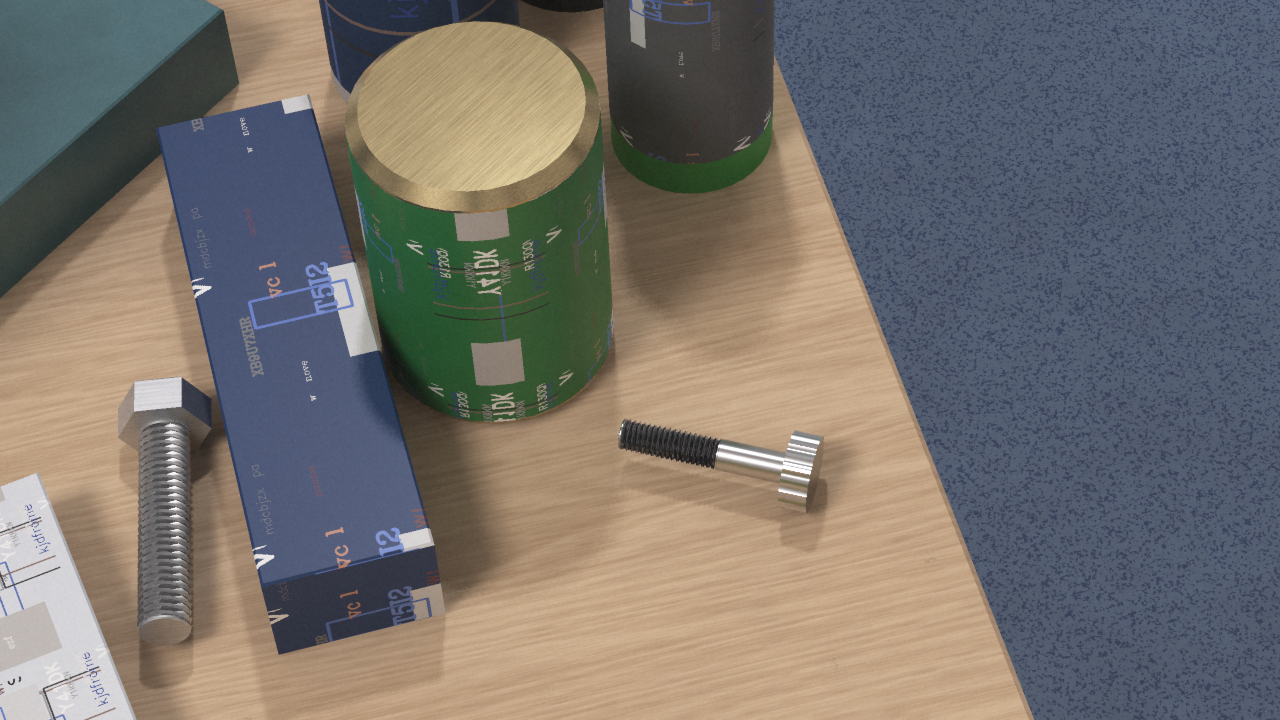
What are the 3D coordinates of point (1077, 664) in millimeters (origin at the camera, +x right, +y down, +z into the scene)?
(268, 186, 1678)

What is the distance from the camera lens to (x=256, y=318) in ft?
2.744

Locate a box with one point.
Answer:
(299, 377)

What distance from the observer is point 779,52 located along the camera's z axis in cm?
199.4

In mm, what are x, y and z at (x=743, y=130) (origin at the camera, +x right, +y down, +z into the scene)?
(34, -75, 895)

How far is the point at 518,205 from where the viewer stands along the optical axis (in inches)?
30.44

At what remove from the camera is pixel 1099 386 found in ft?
5.919

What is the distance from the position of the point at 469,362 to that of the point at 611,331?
0.190 feet

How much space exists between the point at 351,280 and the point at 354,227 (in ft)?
0.217

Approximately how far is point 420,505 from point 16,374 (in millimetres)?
162

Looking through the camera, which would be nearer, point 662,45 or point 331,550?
point 331,550

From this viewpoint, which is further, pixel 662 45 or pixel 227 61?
pixel 227 61

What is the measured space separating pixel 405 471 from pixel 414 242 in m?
0.067

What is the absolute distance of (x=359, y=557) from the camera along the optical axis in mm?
783

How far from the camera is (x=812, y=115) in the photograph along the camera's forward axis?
1956 mm

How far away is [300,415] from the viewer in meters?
0.814

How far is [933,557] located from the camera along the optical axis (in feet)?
2.699
